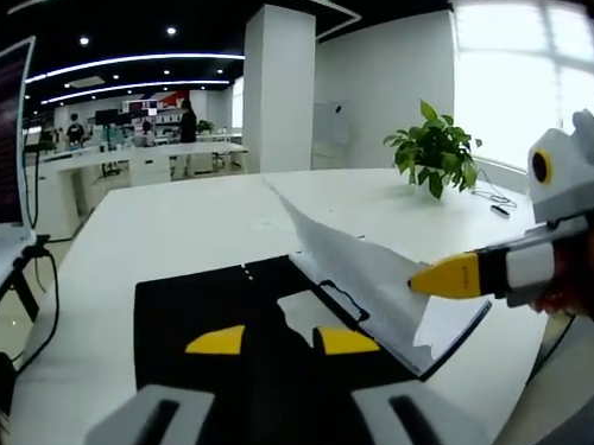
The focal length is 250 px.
| the surface at [74, 208] depth | 1.84 meters. |
| distance camera to the surface at [423, 332] | 0.26 meters. |
| range to the surface at [459, 288] | 0.12 meters. |
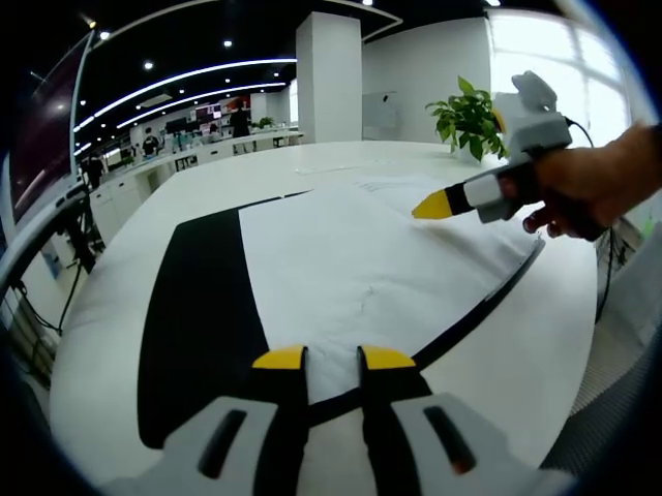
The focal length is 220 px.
| the surface at [275, 265] depth | 0.19 meters. |
| distance camera to the surface at [335, 243] | 0.21 meters. |
| range to the surface at [295, 361] | 0.09 meters. |
